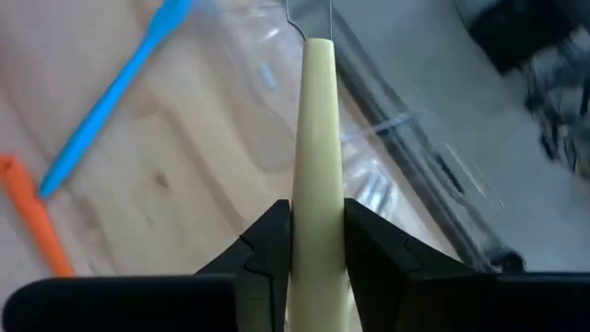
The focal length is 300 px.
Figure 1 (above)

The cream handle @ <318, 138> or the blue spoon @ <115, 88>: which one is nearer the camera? The cream handle
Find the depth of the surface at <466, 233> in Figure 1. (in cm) 41.4 centimetres
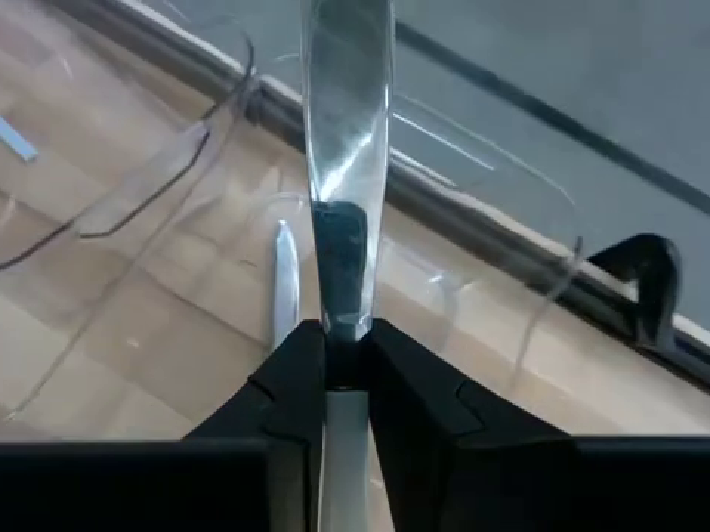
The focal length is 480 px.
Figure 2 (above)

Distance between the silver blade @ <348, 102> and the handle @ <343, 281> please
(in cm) 3.7 centimetres
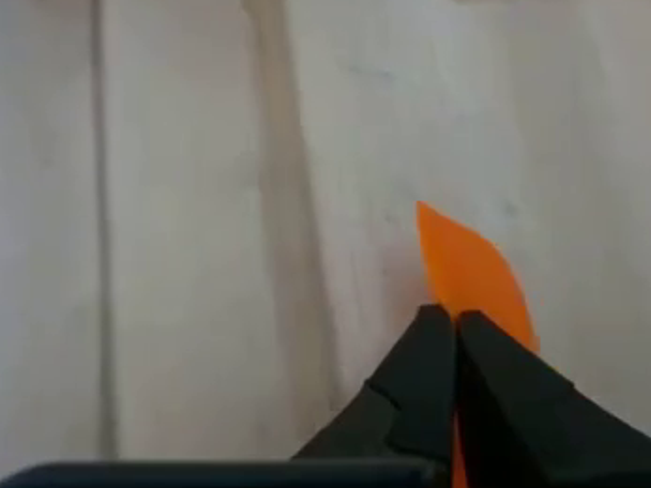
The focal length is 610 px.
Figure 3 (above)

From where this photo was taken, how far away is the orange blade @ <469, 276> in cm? 12.1 centimetres
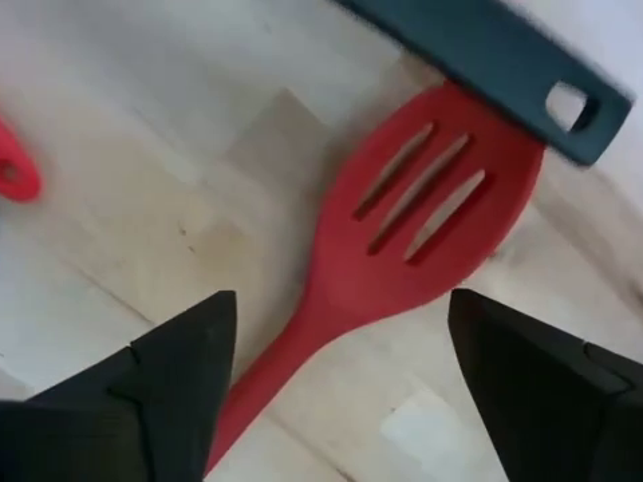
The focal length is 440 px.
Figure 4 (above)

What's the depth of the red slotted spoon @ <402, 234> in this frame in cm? 14.6 centimetres
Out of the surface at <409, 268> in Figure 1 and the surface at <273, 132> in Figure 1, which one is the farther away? The surface at <273, 132> in Figure 1
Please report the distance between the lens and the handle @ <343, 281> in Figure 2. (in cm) 9.7 centimetres
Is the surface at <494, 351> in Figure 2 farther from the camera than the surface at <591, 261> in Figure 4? Yes
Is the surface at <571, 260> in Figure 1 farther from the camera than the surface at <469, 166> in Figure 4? Yes
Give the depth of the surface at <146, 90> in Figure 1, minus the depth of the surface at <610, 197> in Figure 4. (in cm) 16.2 centimetres
